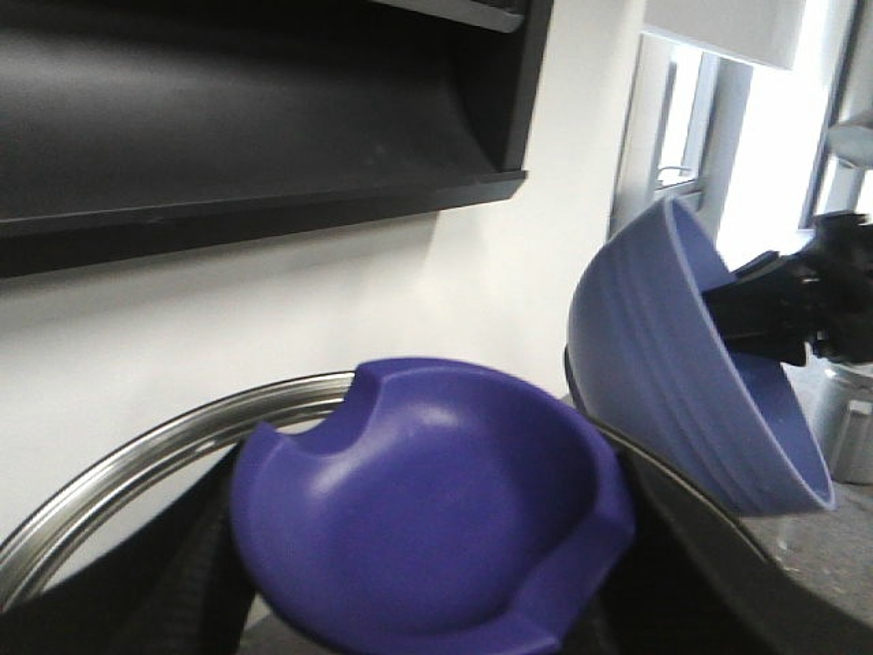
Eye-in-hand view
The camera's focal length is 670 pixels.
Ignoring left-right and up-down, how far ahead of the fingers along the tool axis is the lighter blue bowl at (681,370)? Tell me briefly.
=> 12.5 cm along the approach axis.
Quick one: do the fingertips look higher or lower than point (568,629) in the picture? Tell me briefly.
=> The fingertips are higher in the picture.
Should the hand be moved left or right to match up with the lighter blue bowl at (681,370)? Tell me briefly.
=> Going by the photo, right.
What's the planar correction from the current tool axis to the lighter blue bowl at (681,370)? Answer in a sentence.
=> Go 9.2 cm to the right and 4.0 cm down.
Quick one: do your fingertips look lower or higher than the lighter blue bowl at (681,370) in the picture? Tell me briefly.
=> In the picture, the fingertips appear lower than the lighter blue bowl at (681,370).
